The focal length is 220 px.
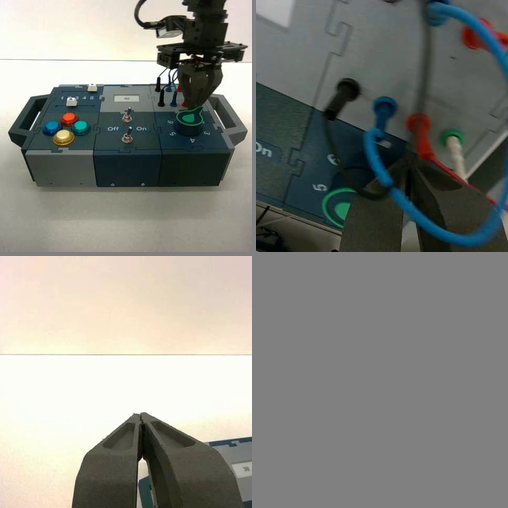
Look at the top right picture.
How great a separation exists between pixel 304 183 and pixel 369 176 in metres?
0.053

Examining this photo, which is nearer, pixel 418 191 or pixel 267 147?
pixel 418 191

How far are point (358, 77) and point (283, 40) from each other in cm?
4.4

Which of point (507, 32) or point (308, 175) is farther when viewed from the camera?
point (308, 175)

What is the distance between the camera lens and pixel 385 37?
0.113m

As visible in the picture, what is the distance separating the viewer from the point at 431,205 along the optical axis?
8.4 cm

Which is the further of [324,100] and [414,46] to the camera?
[324,100]

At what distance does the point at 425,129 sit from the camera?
134 mm

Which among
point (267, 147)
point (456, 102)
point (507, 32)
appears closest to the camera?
point (507, 32)

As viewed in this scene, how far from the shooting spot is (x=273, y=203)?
0.632ft

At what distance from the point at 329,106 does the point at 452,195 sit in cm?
6.5

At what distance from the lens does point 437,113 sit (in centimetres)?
12.9

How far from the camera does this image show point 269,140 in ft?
0.513

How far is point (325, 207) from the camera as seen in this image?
15.4 cm

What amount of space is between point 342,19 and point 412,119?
2.56 inches

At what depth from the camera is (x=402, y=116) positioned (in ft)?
0.438

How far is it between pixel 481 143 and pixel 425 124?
3.8 cm

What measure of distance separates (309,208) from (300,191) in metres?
0.020

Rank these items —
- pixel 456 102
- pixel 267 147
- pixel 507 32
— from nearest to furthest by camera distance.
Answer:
pixel 507 32 < pixel 456 102 < pixel 267 147

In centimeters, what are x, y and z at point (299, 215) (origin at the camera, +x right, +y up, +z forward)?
(-7.1, -7.7, 19.5)

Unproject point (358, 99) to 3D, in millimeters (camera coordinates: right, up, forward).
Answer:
(-13, 16, 132)

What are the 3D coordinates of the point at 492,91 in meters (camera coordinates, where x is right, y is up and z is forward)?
(0.060, 0.019, 0.118)

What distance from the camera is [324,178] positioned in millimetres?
168
